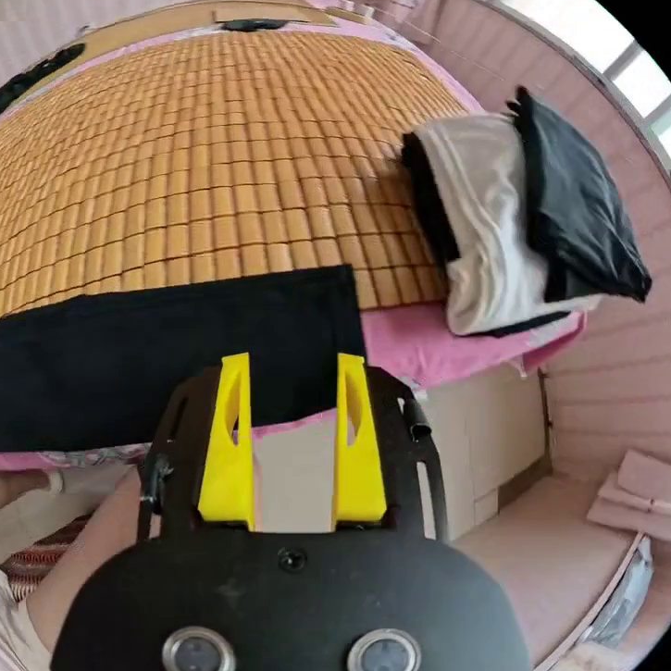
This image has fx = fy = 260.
Question: Need depth of the spot at [87, 420] from the camera. No need to be exact. Tell me briefly.
Answer: I'd say 15 cm.

Question: At what distance from the camera does the spot at [299, 360] appear? No need to be exact. Tell me briefly.
Answer: Maybe 22 cm.

Question: If I'm looking through this camera, how far away is the spot at [285, 327]? No need to be exact. Tell me briefly.
Answer: 22 cm from the camera.

Question: What's the range from the camera to the spot at [208, 563]? No need to be exact. Tell me briefly.
Answer: Looks like 4 cm.

Question: Say the depth of the spot at [345, 275]. No need to be exact. Tell me briefly.
Answer: Its depth is about 24 cm.

Question: closer one? the spot at [322, 308] / the spot at [373, 483]
Tell me briefly.
Answer: I'd say the spot at [373, 483].

